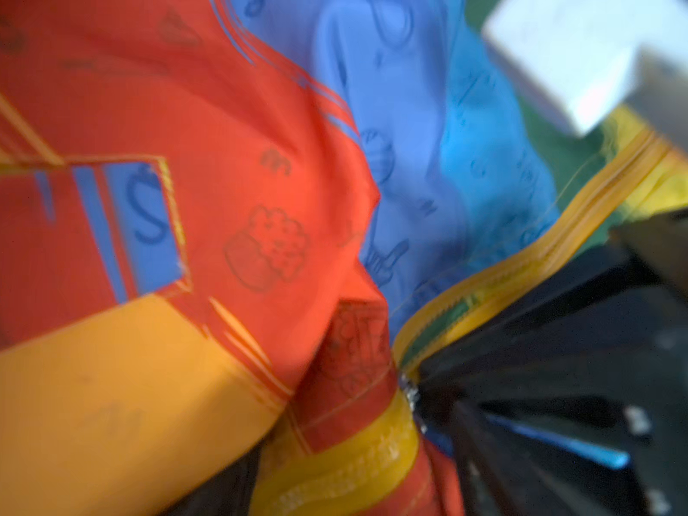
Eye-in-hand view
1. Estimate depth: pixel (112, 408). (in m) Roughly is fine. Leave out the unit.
0.08
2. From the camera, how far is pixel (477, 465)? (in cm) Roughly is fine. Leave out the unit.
7
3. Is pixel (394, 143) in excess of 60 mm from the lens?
Yep.
